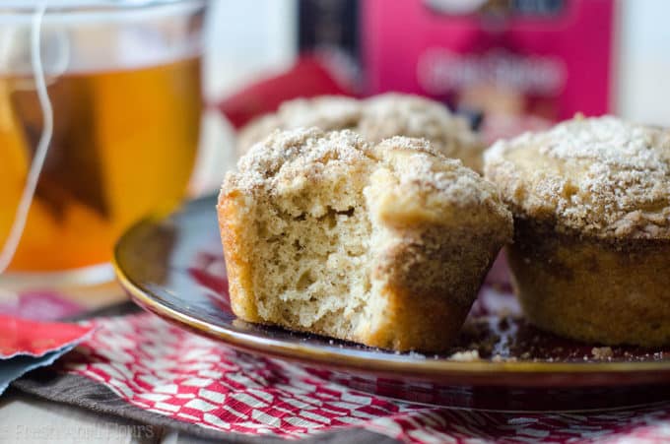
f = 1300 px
Operator: Length of the muffin top near (375, 173), in mm?
Robot: Approximately 66 millimeters.
Operator: what is distance of the muffin top near (375, 173) to the camera
In mm, please.
Robot: That's 311 millimeters.
Operator: Distance of the chai spiced muffin near (358, 238) from the lens, in mm?
Robot: Estimated at 314 millimeters.
Operator: Report the longest visible dimension of the chai spiced muffin near (358, 238). In mm, please.
Robot: It's 67 millimeters long.
